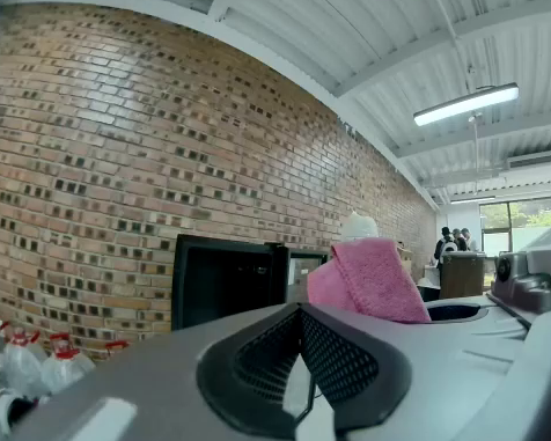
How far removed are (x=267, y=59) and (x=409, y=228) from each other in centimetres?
322.2

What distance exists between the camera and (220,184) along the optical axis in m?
0.951

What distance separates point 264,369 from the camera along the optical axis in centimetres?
7.4

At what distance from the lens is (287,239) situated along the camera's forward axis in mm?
1164

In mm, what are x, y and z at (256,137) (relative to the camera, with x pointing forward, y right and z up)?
(1090, -134, 546)

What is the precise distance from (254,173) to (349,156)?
112.3 centimetres

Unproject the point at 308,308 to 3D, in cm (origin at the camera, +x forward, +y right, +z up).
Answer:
(9.9, 1.9, -5.4)

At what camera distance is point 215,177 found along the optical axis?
939 millimetres

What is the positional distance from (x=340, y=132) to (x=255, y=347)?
1946 millimetres

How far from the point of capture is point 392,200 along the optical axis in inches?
86.97

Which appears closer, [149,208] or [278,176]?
[149,208]

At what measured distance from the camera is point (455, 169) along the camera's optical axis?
257.9 centimetres

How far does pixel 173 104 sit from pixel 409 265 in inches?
97.13

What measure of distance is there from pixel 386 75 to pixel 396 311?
6.882 ft

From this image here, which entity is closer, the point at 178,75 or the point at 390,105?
the point at 178,75

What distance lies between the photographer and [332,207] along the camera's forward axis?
4.707 feet

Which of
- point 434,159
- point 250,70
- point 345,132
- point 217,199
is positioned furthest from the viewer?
point 434,159

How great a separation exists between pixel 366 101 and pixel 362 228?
1.827m

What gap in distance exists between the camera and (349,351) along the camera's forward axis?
6.1cm

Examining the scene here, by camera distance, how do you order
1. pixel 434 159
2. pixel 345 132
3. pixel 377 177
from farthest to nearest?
pixel 434 159, pixel 377 177, pixel 345 132

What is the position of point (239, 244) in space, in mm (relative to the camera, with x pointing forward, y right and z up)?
(609, -128, -85)

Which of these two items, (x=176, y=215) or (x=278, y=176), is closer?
(x=176, y=215)

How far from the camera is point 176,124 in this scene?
0.831 metres
